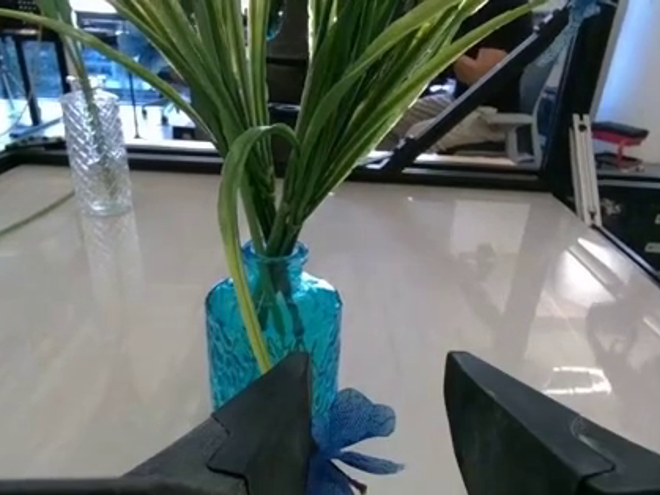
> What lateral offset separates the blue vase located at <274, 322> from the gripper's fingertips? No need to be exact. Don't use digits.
thirty-six millimetres left
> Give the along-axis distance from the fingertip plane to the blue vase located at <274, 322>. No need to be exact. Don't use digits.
one hundred thirteen millimetres
